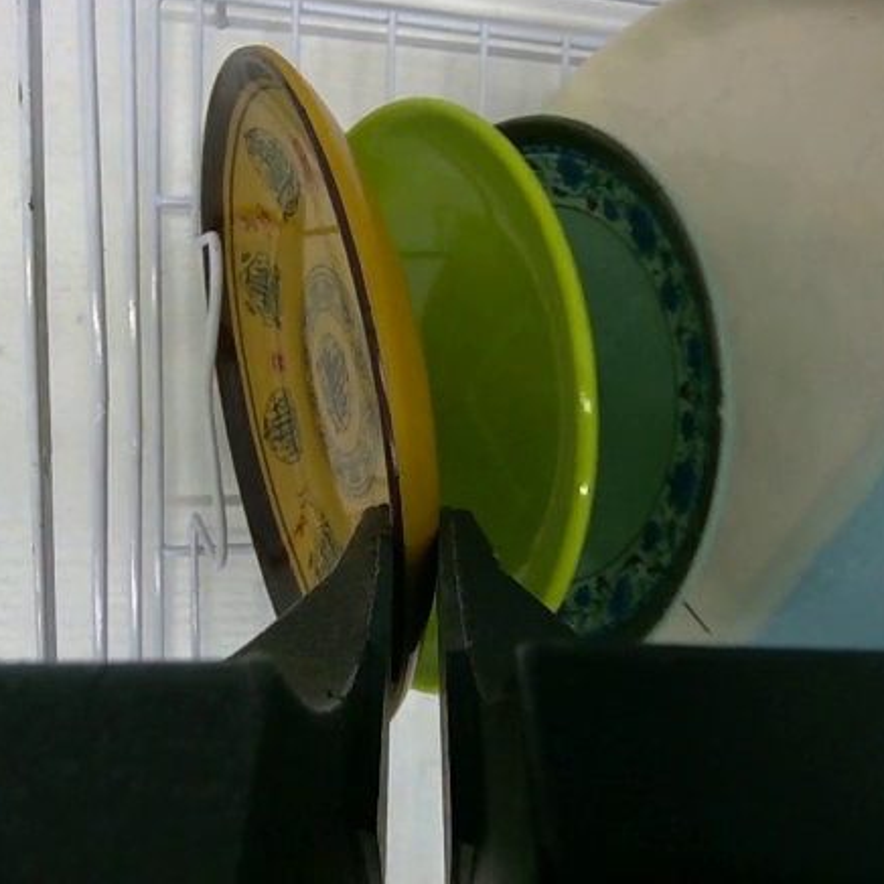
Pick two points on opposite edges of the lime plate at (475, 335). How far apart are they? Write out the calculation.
Actual size ≈ 10.8 cm
Opposite edges: (438, 102), (563, 599)
Size in pixels = √((563 - 438)² + (599 - 102)²) = 512 px
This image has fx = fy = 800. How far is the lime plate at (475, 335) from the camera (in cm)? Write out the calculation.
Depth = focal length · actual size / size in pixels = 800 · 10.8 / 512 = 16.9 cm
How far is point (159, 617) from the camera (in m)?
0.276
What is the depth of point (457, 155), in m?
0.173
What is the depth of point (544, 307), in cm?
15.6
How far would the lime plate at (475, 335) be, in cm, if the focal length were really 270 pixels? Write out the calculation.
Depth = focal length · actual size / size in pixels = 270 · 10.8 / 512 = 5.7 cm
